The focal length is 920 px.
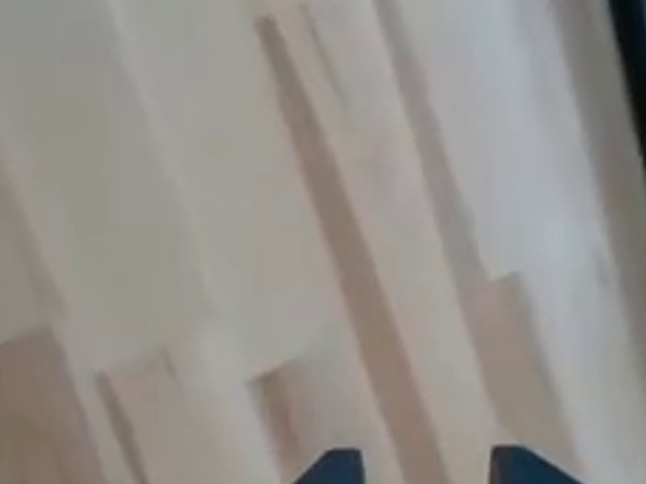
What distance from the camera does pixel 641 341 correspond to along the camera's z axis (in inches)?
15.02

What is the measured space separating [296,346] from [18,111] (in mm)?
119

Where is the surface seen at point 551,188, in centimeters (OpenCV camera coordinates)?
(8.9, -2.0, 35.9)

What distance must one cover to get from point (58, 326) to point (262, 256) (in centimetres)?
7.1

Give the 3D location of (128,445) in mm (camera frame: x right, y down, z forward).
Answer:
(-64, 68, 301)

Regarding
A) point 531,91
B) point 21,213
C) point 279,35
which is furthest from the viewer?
point 531,91

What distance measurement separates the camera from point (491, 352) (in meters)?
0.35

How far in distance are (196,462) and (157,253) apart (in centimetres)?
7.3

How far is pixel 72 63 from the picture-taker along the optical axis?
288 millimetres

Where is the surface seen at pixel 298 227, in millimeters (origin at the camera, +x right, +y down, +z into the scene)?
(-8, -4, 319)

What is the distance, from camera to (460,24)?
339 millimetres

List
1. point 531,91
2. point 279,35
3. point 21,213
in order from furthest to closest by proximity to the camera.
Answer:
point 531,91
point 279,35
point 21,213

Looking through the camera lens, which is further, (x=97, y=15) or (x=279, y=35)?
(x=279, y=35)

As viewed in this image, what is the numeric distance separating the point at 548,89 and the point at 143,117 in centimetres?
15.6

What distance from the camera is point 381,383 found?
0.34 meters

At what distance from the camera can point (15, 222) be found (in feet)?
0.93

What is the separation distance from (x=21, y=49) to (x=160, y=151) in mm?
50

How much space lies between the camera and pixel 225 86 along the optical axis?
30.7cm

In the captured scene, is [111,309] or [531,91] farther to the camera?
[531,91]

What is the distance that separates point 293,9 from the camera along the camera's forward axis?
0.31 metres

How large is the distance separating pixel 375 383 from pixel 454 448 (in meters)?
0.04

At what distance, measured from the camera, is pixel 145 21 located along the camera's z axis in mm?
295

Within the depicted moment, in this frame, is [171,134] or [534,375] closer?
[171,134]
